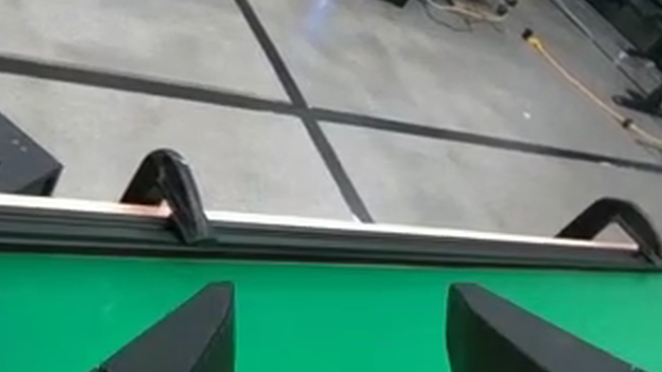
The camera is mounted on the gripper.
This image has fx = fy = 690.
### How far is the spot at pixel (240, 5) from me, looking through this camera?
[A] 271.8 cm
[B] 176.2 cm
A

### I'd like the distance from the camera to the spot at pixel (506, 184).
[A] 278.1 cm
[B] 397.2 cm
A

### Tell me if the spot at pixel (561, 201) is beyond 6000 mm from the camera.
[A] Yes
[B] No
B

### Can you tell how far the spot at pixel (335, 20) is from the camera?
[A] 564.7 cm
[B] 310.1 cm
B

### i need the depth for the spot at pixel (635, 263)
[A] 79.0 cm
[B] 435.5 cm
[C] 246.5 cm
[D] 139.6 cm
A

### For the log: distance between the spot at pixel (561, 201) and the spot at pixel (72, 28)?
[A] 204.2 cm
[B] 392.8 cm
A

